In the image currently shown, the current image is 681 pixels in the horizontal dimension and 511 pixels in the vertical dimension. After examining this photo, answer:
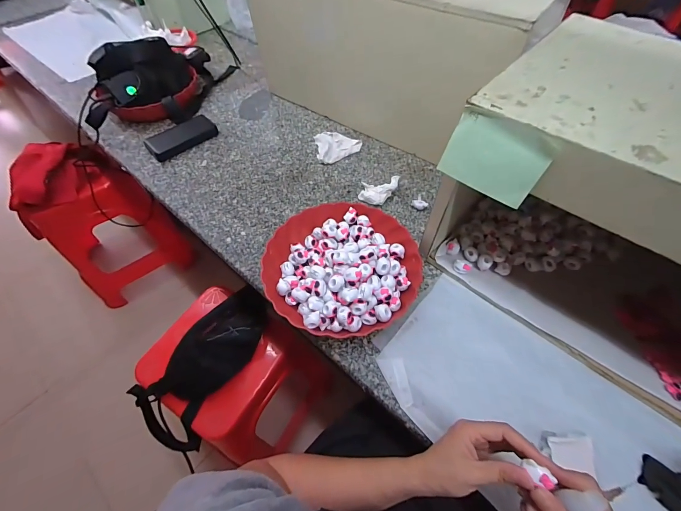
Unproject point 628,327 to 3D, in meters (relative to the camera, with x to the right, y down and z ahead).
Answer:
(0.429, 0.107, 0.467)

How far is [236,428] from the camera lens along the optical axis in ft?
2.214

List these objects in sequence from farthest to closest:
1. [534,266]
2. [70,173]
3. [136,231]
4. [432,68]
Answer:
[136,231] → [70,173] → [432,68] → [534,266]

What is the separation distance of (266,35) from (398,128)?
0.415 metres

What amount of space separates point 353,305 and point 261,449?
576 millimetres

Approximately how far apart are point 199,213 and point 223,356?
13.08 inches

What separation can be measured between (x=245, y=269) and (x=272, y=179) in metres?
0.234

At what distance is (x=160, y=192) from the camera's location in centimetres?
67.7

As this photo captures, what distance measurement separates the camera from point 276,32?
764 mm

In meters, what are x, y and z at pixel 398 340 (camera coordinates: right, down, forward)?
(0.087, 0.127, 0.467)

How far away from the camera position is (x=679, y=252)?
0.280 metres

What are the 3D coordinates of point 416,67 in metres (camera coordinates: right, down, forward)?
(0.159, -0.398, 0.661)

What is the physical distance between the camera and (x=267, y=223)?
609mm

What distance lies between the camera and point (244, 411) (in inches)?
26.84

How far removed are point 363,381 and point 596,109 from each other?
407 mm

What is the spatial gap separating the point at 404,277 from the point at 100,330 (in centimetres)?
163.5

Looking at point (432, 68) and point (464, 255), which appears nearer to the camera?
point (464, 255)

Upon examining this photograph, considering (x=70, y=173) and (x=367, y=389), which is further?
(x=70, y=173)

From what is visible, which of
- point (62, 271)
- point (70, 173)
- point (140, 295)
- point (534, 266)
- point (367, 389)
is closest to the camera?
point (367, 389)

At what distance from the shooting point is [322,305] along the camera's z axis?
46.2 centimetres

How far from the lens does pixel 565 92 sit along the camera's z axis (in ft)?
1.045

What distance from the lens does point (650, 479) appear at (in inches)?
14.45
